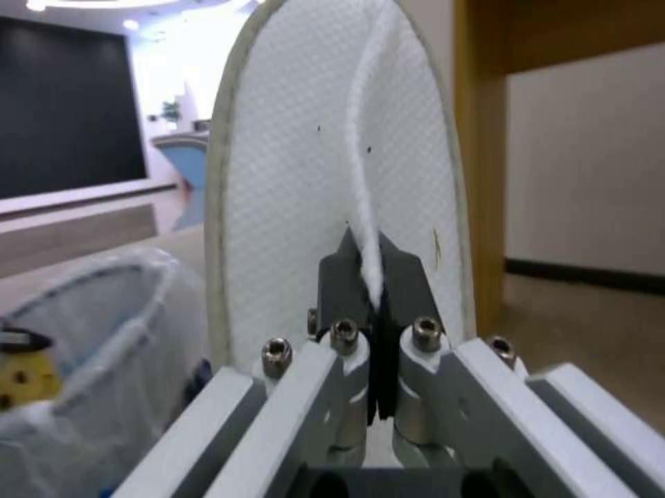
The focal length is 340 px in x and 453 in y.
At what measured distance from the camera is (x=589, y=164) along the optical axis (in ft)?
3.609

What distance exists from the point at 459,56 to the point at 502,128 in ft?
1.126

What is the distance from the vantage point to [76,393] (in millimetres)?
322

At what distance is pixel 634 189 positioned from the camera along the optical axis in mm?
1036

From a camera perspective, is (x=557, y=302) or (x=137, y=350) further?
(x=557, y=302)

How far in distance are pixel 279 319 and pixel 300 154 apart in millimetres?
63

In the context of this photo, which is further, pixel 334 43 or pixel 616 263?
pixel 616 263

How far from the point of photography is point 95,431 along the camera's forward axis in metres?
0.339

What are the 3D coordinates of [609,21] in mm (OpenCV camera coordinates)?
(692, -429, 813)

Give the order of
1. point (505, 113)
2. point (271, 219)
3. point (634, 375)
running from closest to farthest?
1. point (271, 219)
2. point (634, 375)
3. point (505, 113)

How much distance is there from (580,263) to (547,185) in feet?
0.770

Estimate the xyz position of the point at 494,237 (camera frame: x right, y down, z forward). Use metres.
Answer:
(0.467, -0.027, 0.949)

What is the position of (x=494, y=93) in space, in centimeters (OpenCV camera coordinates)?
(43.6, -31.5, 87.9)

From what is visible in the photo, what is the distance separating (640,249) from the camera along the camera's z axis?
1045 millimetres

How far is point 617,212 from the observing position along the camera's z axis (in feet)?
3.505

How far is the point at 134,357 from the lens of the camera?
14.16 inches

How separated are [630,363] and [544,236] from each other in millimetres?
550

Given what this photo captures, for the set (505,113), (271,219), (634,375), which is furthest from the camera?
(505,113)

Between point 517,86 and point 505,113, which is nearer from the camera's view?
point 505,113

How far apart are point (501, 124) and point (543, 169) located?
0.379m

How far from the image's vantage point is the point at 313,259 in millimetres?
164

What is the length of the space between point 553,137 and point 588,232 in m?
0.274

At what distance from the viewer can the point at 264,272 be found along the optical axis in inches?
6.30
